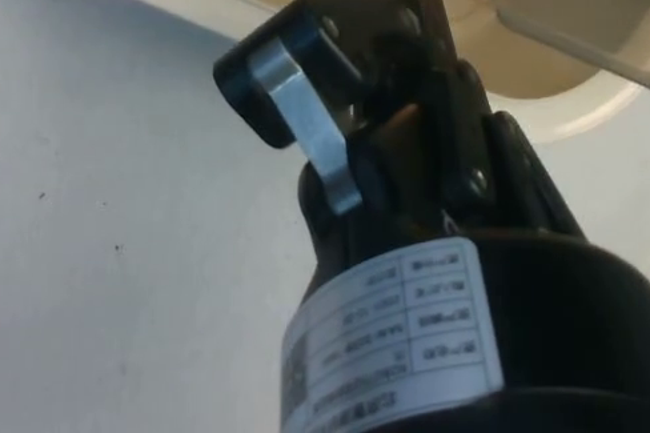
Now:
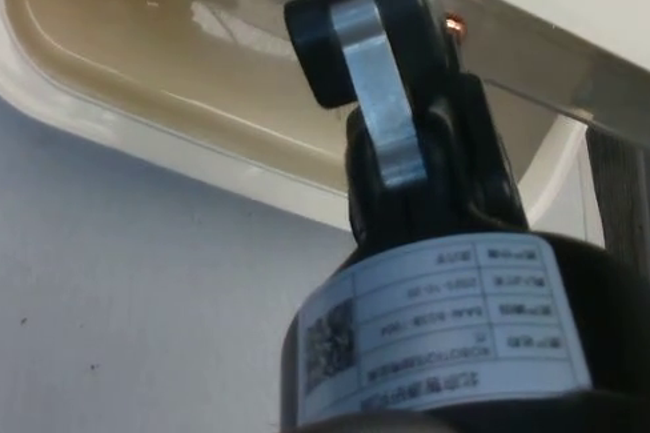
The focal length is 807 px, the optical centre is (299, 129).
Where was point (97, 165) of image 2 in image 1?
[121, 28]
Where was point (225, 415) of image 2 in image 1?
[256, 304]
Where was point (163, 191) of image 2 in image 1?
[194, 60]
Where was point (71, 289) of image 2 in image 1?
[92, 165]
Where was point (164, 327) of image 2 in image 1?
[193, 209]
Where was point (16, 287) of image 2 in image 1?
[32, 159]
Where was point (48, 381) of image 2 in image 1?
[67, 261]
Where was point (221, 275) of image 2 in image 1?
[257, 156]
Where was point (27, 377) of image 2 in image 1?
[44, 256]
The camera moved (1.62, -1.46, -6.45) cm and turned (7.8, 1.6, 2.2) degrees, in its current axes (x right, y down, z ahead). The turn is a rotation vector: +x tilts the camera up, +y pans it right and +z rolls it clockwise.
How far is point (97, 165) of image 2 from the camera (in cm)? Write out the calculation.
Match in image 1: (121, 28)
Lens distortion: small
With the camera's turn undone = (121, 28) rotated by (-7.8, -1.6, -2.2) degrees = (97, 145)
Shift in y = 145 - 165 = -20 px
Pixels from centre = 145 - 129 = 16 px
Depth = (focal length * move down - pixels from centre * move ahead) / shift = (807 * (-1.46) - 16 * (-6.45)) / (-20) = (-1178.22 - (-103.2)) / (-20) = -1075.02 / (-20) = 53.8 cm
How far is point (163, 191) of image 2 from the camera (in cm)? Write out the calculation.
Match in image 1: (194, 60)
Lens distortion: small
With the camera's turn undone = (194, 60) rotated by (-7.8, -1.6, -2.2) degrees = (171, 175)
Shift in y = 175 - 191 = -16 px
Pixels from centre = 175 - 129 = 46 px
Depth = (focal length * move down - pixels from centre * move ahead) / shift = (807 * (-1.46) - 46 * (-6.45)) / (-16) = (-1178.22 - (-296.7)) / (-16) = -881.52 / (-16) = 55.1 cm
